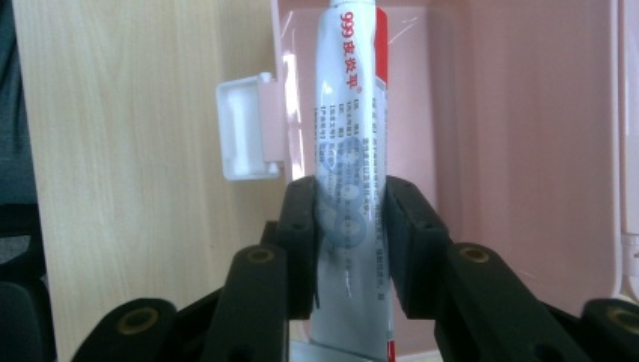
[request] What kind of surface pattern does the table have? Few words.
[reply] Light wood grain
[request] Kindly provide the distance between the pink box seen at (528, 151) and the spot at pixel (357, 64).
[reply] Straight-line distance, the pink box seen at (528, 151) to the spot at pixel (357, 64): 0.168m.
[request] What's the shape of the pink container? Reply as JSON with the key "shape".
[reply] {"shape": "rectangular"}
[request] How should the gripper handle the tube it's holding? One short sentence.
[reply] Grip it gently so the tube doesn't get squeezed and leak.
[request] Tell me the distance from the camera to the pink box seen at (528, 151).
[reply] From the lens, the pink box seen at (528, 151) is about 0.205m away.
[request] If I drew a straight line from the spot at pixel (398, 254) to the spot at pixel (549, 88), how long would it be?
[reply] Going straight from the spot at pixel (398, 254) to the spot at pixel (549, 88) covers 0.169m.
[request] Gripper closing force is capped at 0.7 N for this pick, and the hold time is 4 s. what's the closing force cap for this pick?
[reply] 0.7 N
